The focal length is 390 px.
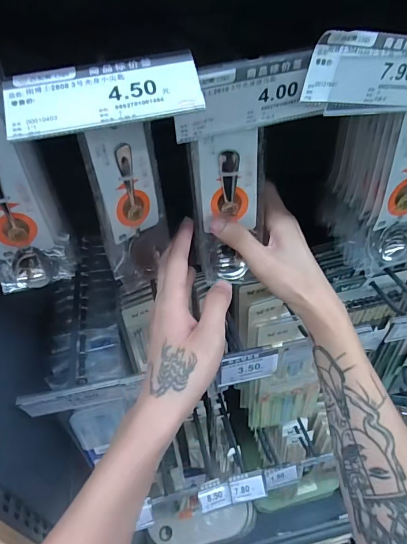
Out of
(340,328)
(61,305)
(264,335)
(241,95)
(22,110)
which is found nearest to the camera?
(22,110)

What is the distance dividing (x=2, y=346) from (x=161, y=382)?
0.247 metres

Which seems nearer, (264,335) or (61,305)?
(264,335)

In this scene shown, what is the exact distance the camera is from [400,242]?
0.443 m

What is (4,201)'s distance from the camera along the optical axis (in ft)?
1.058

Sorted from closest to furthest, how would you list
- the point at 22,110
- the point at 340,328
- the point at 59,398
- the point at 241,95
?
the point at 22,110
the point at 241,95
the point at 340,328
the point at 59,398

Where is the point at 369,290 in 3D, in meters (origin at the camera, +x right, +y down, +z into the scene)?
(0.237, 0.027, 0.556)

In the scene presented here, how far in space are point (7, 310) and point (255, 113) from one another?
39.7 centimetres

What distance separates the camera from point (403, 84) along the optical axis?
0.807ft

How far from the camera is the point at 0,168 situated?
0.303m

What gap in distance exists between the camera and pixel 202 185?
34.2 cm

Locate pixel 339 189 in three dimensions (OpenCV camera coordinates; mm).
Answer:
(165, -100, 474)

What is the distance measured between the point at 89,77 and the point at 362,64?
15.8 centimetres

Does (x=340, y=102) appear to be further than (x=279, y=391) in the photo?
No

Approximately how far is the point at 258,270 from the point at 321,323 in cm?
7.5

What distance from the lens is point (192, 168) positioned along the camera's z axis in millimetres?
334

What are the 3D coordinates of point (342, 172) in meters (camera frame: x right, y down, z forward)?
(0.165, -0.118, 0.463)

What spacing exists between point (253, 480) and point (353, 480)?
0.351m

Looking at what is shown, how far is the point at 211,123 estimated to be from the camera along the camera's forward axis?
24.5 cm

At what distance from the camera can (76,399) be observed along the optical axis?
402 mm

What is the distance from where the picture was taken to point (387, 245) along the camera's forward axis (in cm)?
44.3

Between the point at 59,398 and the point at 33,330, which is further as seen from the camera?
the point at 33,330

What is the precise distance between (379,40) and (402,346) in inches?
20.86
